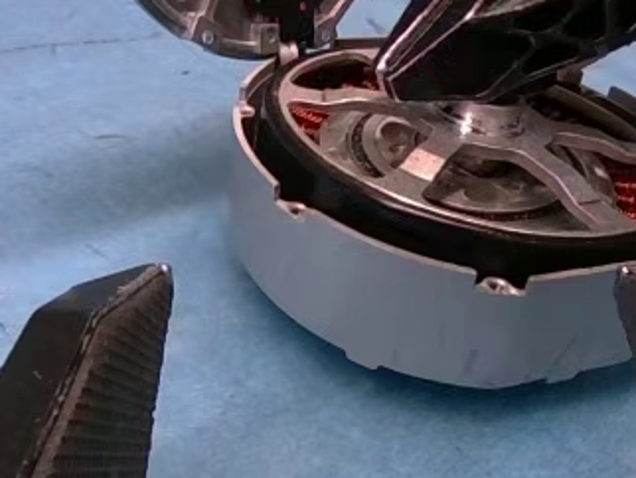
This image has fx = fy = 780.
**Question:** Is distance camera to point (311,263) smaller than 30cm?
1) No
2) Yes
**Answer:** 2

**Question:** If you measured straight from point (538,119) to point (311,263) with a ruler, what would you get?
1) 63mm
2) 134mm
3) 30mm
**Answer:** 1

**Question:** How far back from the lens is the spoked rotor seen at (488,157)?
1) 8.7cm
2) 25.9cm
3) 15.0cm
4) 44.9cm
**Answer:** 3

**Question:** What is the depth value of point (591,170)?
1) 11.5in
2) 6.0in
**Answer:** 2

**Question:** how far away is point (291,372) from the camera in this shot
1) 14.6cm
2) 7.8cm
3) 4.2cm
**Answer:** 1

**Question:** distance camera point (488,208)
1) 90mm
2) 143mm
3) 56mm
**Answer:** 2

